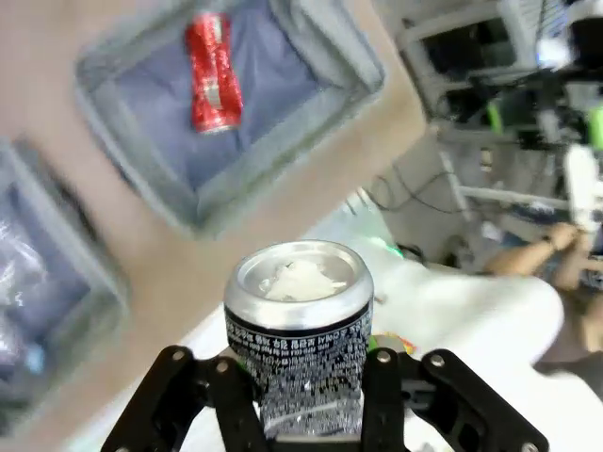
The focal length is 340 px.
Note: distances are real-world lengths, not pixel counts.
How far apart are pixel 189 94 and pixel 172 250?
179 millimetres

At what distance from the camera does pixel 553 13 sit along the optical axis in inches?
37.23

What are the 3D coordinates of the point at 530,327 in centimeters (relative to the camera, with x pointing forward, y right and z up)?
(31.9, 25.9, -11.0)

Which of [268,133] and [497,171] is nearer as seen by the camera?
[268,133]

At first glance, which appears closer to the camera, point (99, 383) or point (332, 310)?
point (332, 310)

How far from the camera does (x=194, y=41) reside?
307 mm

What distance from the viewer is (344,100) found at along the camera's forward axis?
0.416m

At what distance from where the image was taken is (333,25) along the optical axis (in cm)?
33.7

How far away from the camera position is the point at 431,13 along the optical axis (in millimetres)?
1582

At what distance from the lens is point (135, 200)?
34.8 cm

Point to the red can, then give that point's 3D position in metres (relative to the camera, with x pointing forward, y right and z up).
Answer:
(212, 70), at (0.318, -0.095, 0.166)

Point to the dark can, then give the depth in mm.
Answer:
(297, 311), 95 mm

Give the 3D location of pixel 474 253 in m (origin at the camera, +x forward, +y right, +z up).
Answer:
(2.128, 1.157, -0.155)

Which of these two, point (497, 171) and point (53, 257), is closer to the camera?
point (53, 257)

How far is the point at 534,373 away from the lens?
292mm

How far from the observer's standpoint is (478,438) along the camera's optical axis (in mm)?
77

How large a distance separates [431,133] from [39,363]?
6.310 feet

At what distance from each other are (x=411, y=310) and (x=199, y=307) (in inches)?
11.02
